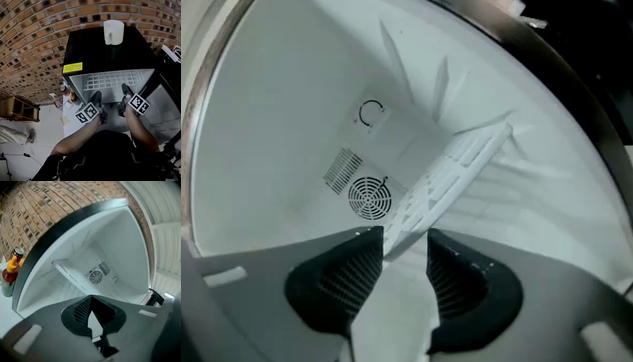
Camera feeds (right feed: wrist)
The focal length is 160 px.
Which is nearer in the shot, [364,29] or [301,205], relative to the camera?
[364,29]

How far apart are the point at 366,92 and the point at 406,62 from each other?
7.05 inches

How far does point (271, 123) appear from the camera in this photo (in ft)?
0.487

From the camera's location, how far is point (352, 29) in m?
0.087

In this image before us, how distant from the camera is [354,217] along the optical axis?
12.16 inches

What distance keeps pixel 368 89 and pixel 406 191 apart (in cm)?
19.0

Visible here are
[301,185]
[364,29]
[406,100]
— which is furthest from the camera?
[301,185]

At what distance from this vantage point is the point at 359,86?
0.234 metres

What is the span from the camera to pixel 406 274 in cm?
31.5

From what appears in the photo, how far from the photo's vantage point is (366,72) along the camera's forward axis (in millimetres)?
222

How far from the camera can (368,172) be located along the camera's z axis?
28.3cm

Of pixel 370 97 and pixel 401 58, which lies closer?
pixel 401 58

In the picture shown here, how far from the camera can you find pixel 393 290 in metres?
0.331

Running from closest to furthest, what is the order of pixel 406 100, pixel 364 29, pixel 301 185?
pixel 364 29
pixel 406 100
pixel 301 185

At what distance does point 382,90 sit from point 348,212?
235 mm

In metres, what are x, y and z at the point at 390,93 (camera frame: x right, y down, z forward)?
(-0.027, -0.143, 0.241)

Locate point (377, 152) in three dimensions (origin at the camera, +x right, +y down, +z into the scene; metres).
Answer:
(-0.051, -0.048, 0.273)

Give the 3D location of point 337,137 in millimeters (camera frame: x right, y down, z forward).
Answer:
(-128, -77, 275)

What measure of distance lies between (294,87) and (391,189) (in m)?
0.209

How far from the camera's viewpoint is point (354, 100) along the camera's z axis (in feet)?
0.823

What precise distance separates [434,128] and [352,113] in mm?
146

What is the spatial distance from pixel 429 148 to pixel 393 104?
96mm

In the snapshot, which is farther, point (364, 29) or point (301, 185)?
point (301, 185)
